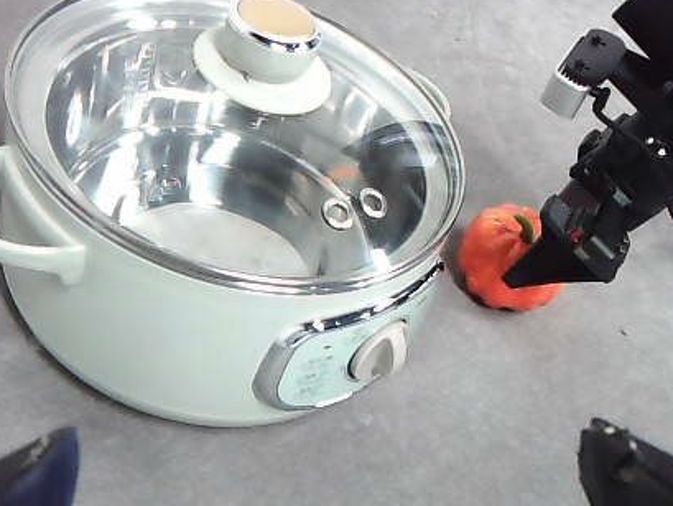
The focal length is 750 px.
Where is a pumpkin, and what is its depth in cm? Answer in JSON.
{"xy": [499, 249], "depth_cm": 52.7}
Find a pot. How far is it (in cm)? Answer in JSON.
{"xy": [165, 318], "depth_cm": 34.1}
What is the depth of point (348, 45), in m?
0.483
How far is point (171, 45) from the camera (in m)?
0.446
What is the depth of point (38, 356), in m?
0.429
